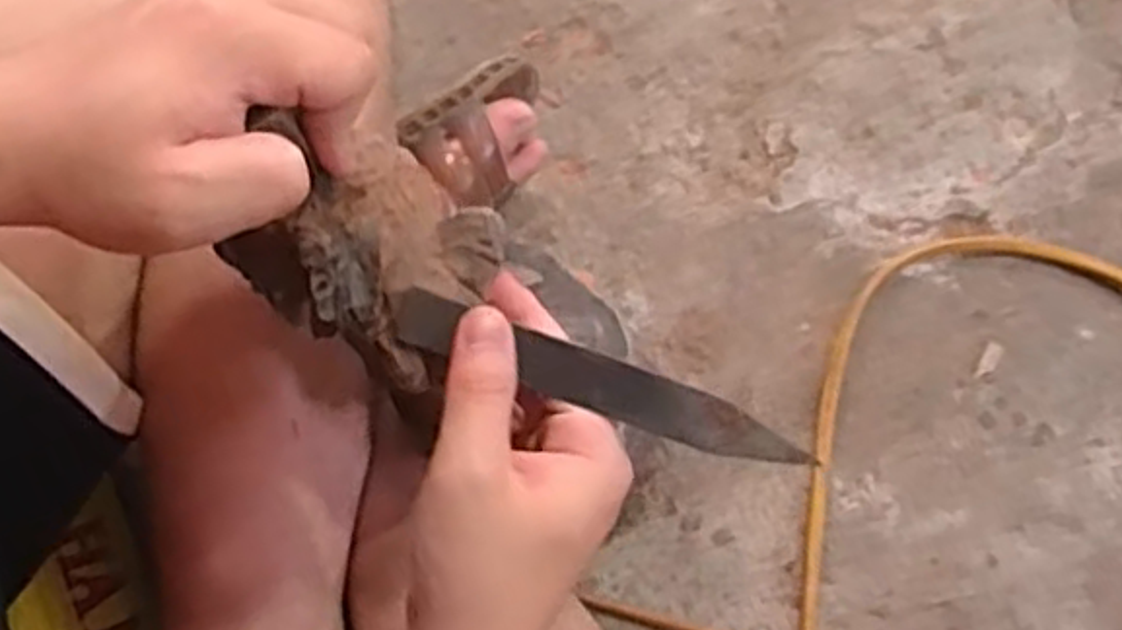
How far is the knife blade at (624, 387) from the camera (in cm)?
38.2
